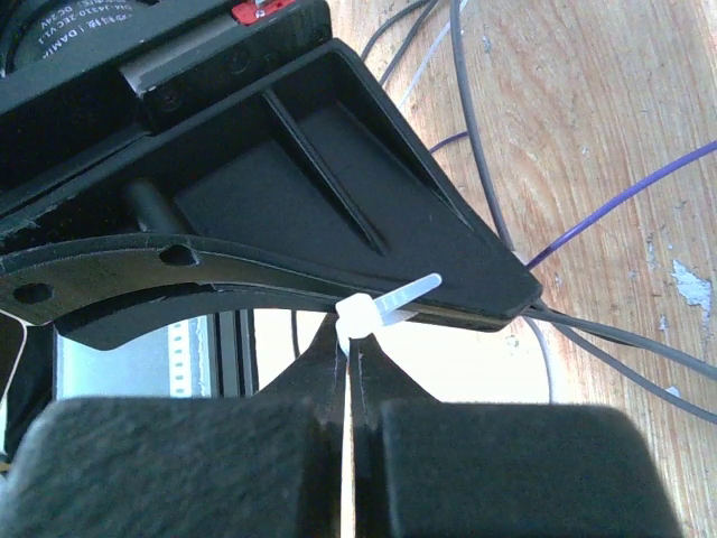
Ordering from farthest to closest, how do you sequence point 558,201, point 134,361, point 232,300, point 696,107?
point 134,361, point 558,201, point 696,107, point 232,300

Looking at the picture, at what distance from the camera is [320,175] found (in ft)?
0.34

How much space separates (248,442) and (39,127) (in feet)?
0.28

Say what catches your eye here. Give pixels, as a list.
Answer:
- zip tie [387, 306]

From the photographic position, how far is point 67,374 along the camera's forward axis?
600 mm

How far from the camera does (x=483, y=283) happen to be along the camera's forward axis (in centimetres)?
10.3

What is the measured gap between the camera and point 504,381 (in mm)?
180

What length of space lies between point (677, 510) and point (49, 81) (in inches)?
7.96

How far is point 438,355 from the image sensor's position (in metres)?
0.20

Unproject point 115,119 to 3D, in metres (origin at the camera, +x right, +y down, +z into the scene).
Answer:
(-0.052, -0.032, 0.093)

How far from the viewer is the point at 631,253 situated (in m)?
0.15

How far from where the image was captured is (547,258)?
17.1cm

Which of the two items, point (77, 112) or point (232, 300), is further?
point (232, 300)

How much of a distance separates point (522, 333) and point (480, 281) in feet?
0.28

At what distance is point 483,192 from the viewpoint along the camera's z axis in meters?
0.19

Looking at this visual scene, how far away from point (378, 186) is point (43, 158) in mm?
72

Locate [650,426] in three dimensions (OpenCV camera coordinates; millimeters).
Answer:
(96, 51, 144)

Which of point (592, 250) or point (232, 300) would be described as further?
point (592, 250)
